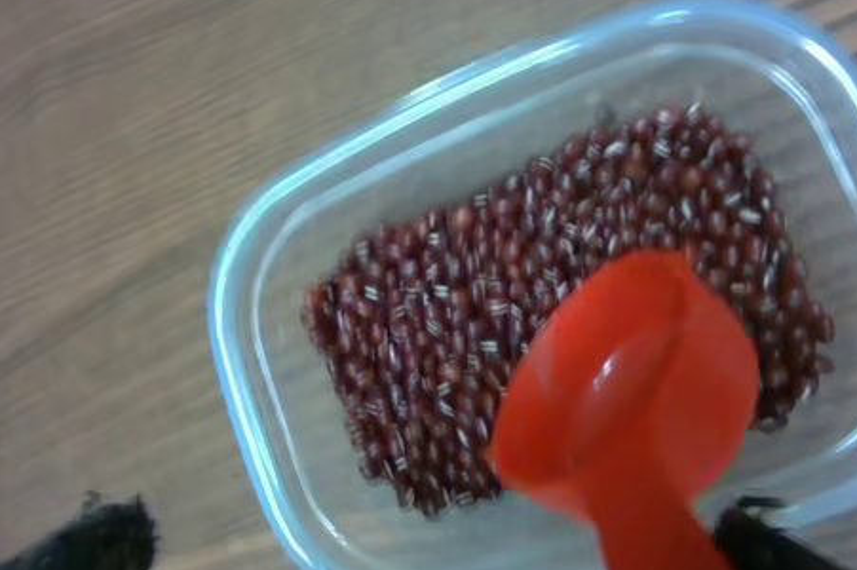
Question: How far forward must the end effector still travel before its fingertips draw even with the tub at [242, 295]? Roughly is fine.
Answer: 7 cm

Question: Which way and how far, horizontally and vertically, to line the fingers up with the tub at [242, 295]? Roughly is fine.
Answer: Left: 5 cm / up: 1 cm

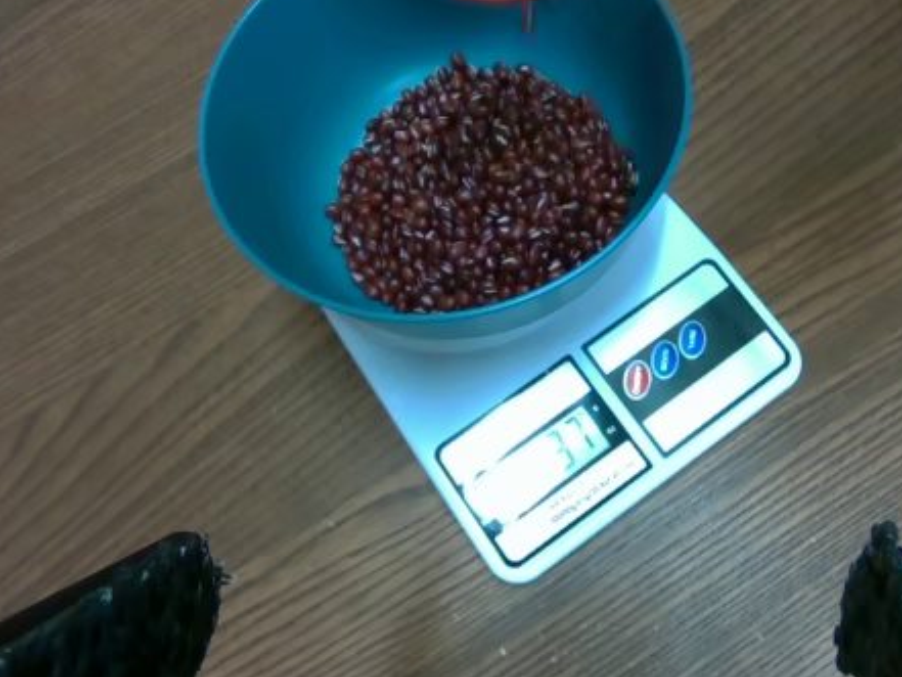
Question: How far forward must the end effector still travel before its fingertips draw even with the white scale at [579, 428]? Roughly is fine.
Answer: 15 cm

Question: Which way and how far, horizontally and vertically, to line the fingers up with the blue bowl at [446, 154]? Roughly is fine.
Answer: Left: 4 cm / up: 2 cm

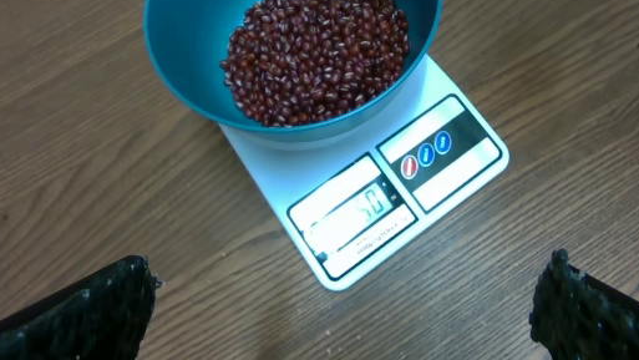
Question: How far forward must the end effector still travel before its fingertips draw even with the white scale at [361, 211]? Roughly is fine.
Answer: 14 cm

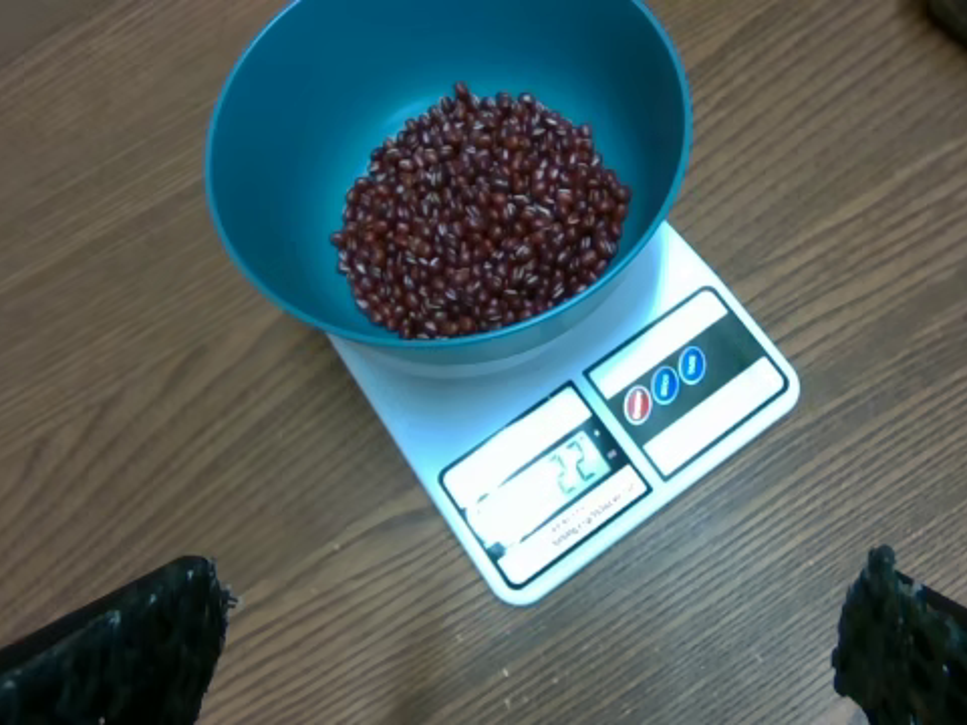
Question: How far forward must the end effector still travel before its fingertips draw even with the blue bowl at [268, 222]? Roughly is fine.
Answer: 17 cm

